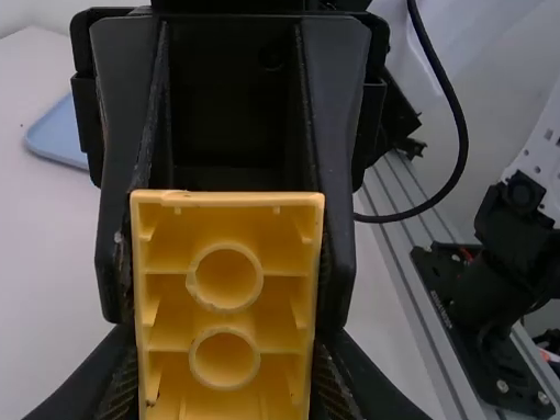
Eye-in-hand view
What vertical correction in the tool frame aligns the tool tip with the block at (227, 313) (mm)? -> up 18 millimetres
